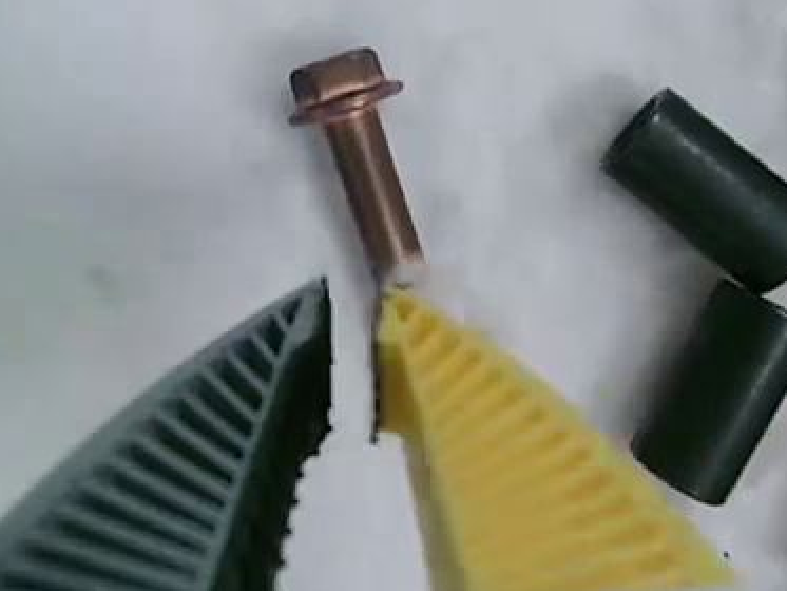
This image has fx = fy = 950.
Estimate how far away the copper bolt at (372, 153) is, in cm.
16.7
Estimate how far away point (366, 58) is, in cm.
16.2
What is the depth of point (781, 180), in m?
0.156
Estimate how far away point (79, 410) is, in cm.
17.6
